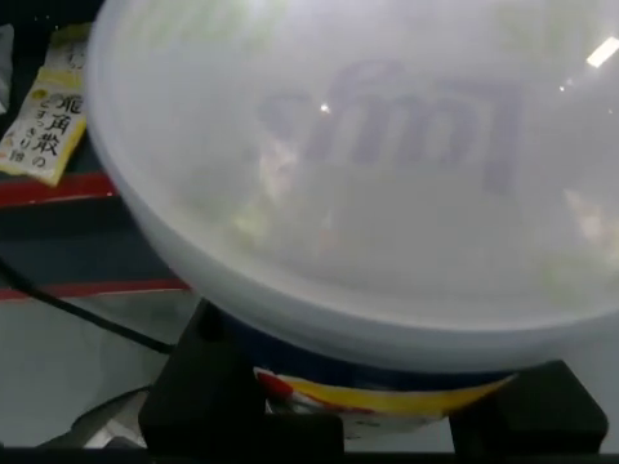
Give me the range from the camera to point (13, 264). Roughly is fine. It's about 42 inches away.
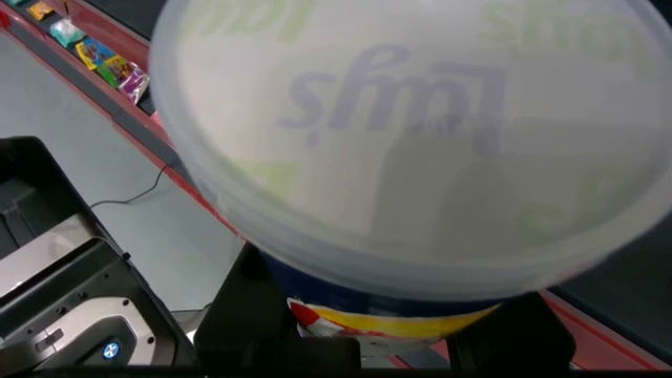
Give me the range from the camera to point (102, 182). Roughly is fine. It's about 59 inches away.
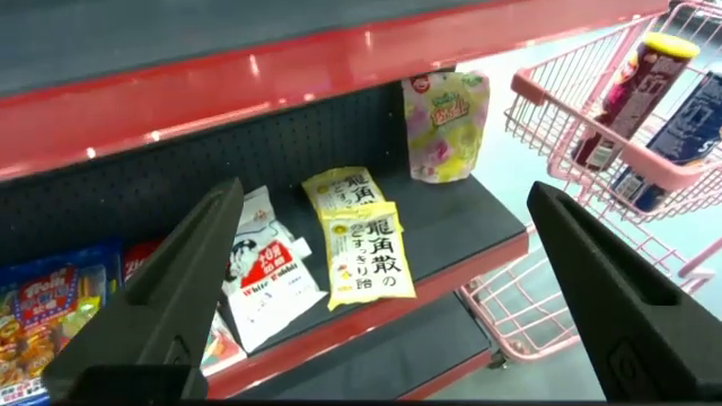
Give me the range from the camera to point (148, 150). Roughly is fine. It's about 22 inches away.
